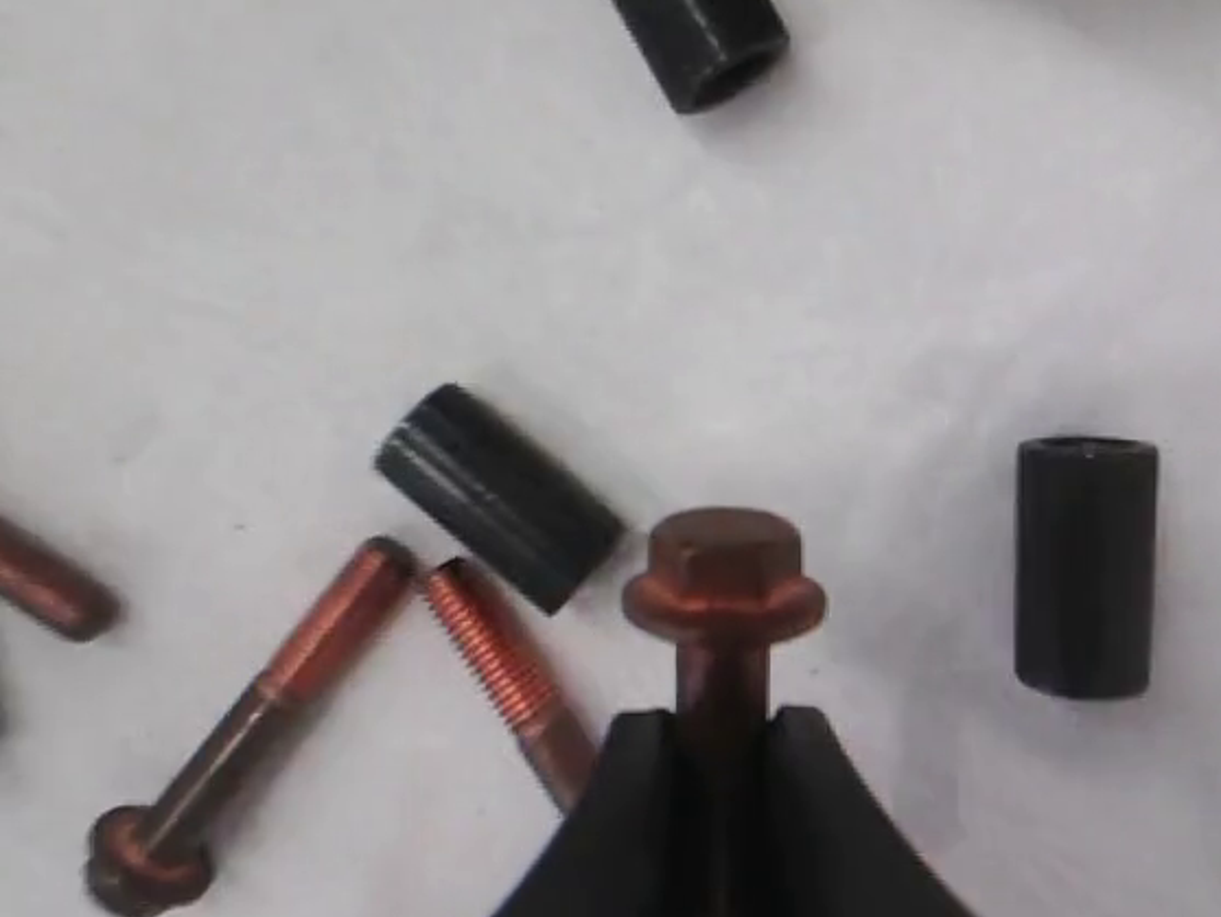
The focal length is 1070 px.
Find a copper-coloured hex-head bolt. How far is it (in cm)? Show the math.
Position in the image: (147, 854)
Edge pixels: (104, 904), (411, 585)
Apparent size = sqrt((411 - 104)^2 + (904 - 585)^2) = 443 px
True size: about 6.9 cm
Depth = focal length * true size / apparent size = 1070 * 6.9 / 443 = 16.7 cm
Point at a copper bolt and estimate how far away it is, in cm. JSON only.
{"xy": [489, 635], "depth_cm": 16.2}
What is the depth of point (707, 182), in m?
0.154
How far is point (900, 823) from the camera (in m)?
0.167
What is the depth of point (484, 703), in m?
0.173
